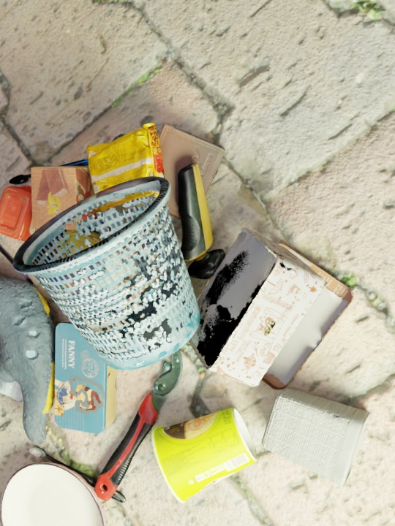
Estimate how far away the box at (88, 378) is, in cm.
103.9
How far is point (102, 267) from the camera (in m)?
0.990
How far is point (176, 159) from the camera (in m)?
0.976
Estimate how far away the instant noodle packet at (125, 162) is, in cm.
97.7
